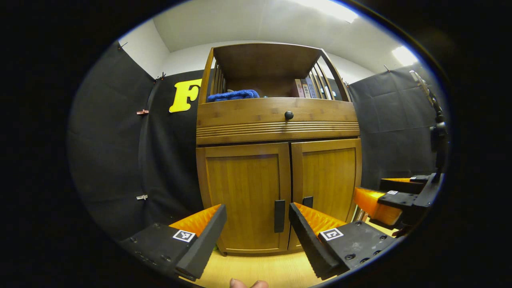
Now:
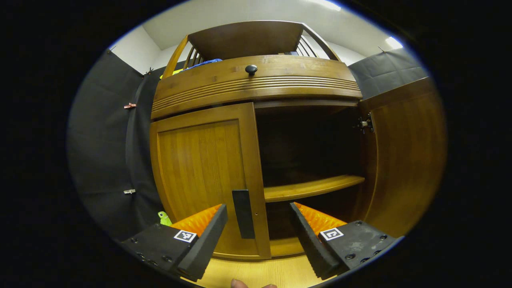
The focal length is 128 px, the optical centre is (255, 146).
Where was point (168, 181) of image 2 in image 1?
[215, 197]
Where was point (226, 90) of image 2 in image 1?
[269, 130]
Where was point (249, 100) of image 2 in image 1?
[286, 140]
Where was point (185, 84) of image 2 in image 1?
[230, 117]
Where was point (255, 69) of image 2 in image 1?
[292, 116]
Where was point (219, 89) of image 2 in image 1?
[263, 128]
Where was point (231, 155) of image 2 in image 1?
[272, 179]
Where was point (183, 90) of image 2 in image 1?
[229, 122]
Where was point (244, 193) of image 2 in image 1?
[282, 202]
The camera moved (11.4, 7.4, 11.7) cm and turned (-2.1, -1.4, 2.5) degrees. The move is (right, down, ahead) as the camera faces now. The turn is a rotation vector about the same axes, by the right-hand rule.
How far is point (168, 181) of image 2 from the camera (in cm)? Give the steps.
Match in image 1: (215, 197)
Lens distortion: too large to triangulate
Estimated depth ≈ 26.3 cm
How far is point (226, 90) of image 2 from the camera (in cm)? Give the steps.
Match in image 1: (269, 130)
Lens distortion: too large to triangulate
Estimated depth ≈ 25.8 cm
